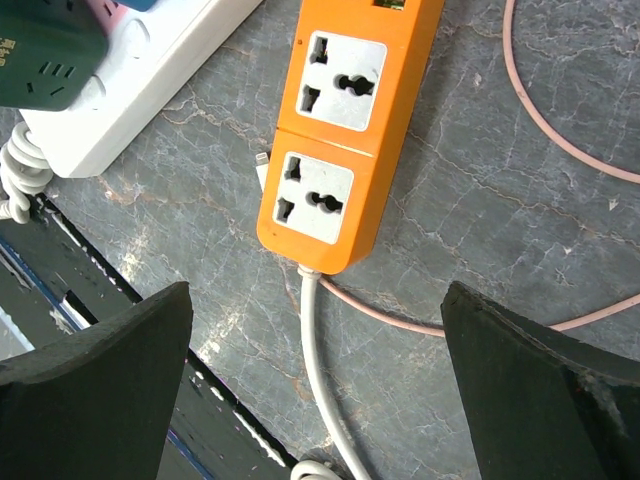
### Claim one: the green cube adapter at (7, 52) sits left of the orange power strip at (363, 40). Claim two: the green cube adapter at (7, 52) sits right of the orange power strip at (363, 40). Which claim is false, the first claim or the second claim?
the second claim

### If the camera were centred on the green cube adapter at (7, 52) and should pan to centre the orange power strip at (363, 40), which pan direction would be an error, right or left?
left

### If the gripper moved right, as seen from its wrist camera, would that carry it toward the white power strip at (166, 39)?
no

